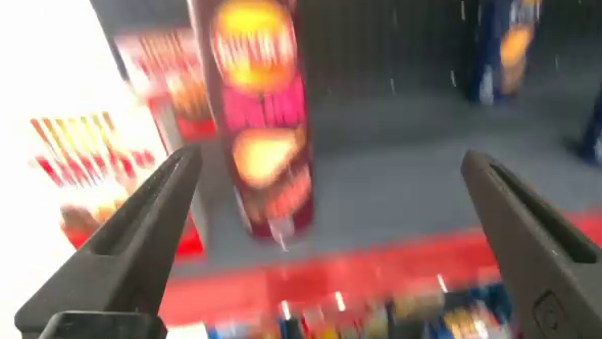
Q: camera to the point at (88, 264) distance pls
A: Roughly 7.5 centimeters.
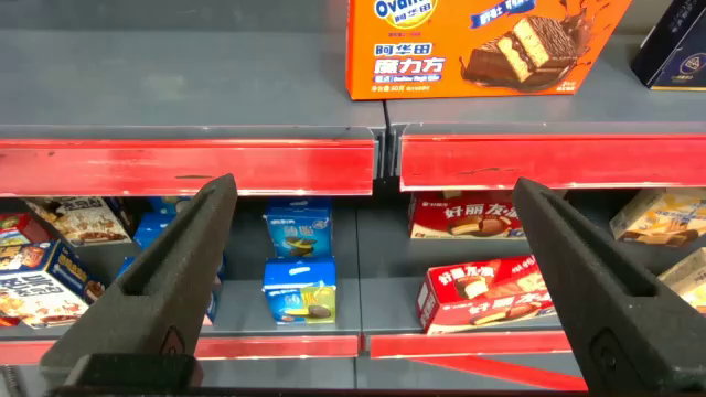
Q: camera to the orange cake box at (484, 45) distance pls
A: Roughly 23.8 centimeters.
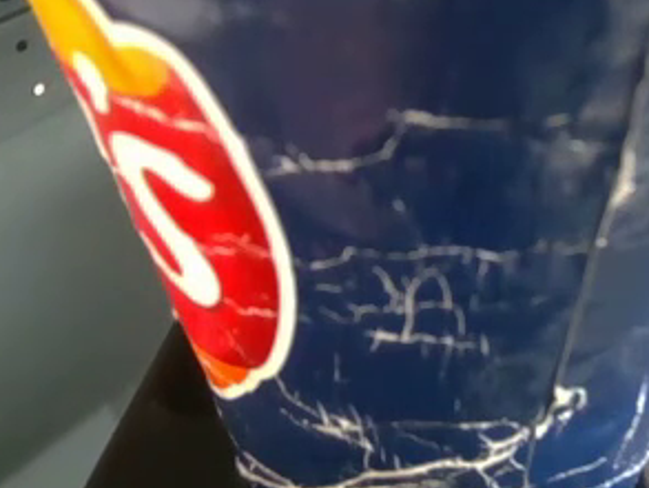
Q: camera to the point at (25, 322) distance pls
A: Roughly 26.6 centimeters.
